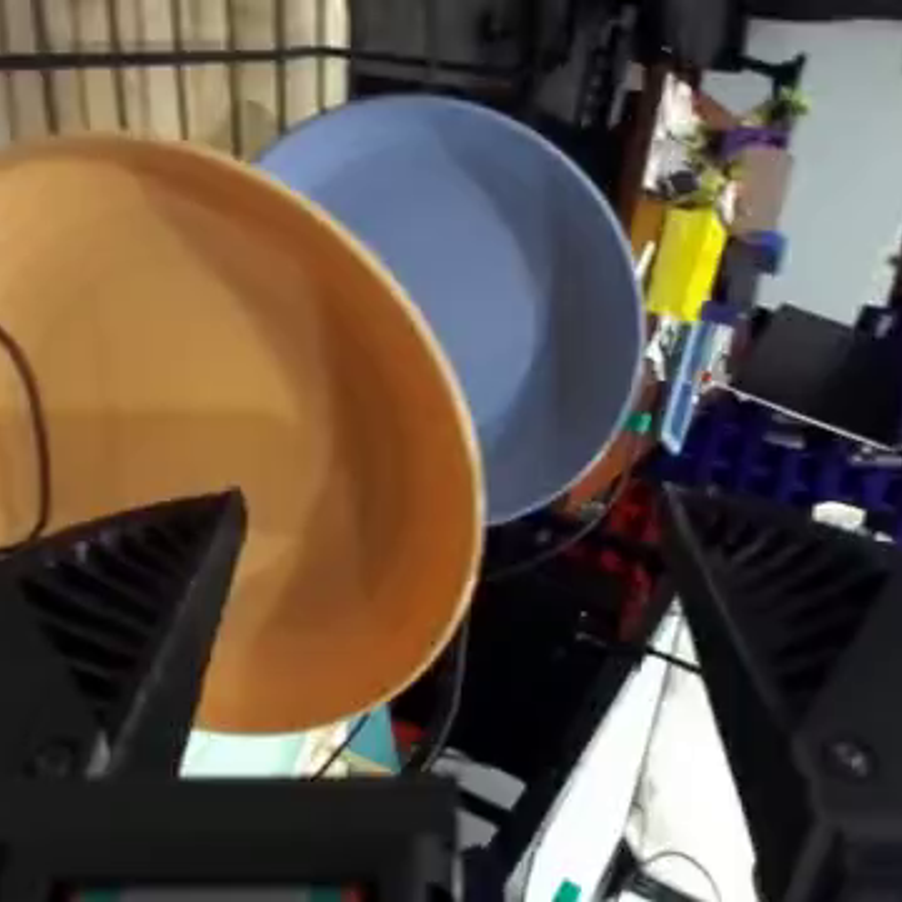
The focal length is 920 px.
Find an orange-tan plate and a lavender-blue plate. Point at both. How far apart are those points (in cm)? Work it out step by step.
Orange-tan plate: pixel (206, 427), depth: about 26.6 cm
Lavender-blue plate: pixel (507, 301), depth: about 36.3 cm
Offset across the image: about 10.7 cm
Depth offset = 36.3 - 26.6 = 9.7 cm
Distance = sqrt(offset across the image^2 + depth offset^2) = sqrt(10.7^2 + 9.7^2) = 14.4 cm
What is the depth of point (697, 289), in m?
1.505
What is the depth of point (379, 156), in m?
0.346
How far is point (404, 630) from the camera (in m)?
0.254
